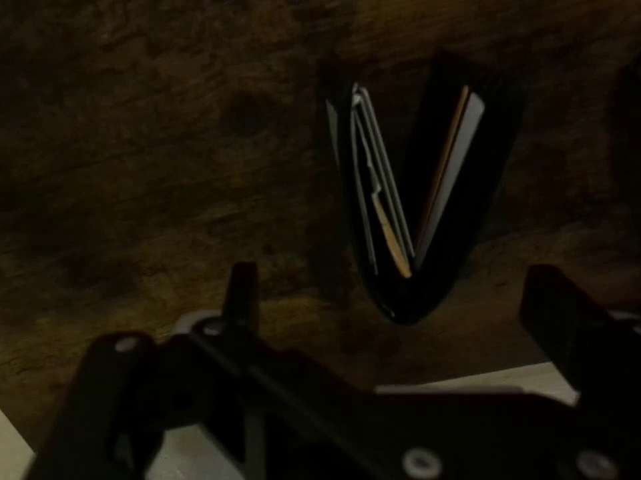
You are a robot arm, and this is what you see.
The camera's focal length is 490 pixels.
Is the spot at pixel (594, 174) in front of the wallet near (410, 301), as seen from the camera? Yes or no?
no
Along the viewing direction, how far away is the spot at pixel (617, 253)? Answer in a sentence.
The spot at pixel (617, 253) sits 30.6 cm from the camera.
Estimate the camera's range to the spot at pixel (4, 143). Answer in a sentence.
The camera is separated from the spot at pixel (4, 143) by 29.1 cm.
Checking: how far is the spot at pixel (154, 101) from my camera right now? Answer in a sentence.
Measured from the camera, the spot at pixel (154, 101) is 27.6 cm away.
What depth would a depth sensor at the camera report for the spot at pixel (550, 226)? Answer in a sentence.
Judging by eye, the spot at pixel (550, 226) is 30.0 cm from the camera.
